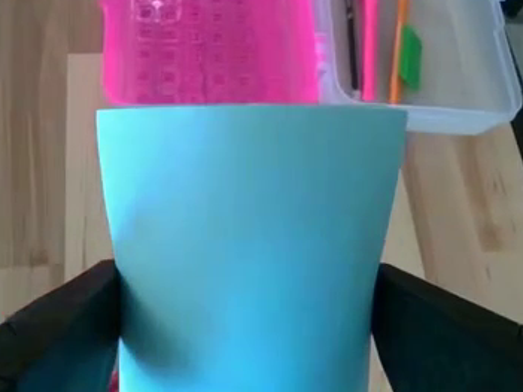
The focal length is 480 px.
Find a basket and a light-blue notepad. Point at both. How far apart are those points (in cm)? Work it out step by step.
Basket: at (200, 20), depth ≈ 34.9 cm
Light-blue notepad: at (243, 273), depth ≈ 8.3 cm
Difference across the image ≈ 14.5 cm
Depth difference = 34.9 - 8.3 = 26.6 cm
Straight-line distance = √(difference across the image² + depth difference²) = √(14.5² + 26.6²) = 30.3 cm
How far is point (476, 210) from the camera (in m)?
0.331
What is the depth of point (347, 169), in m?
0.082
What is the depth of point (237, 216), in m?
0.081
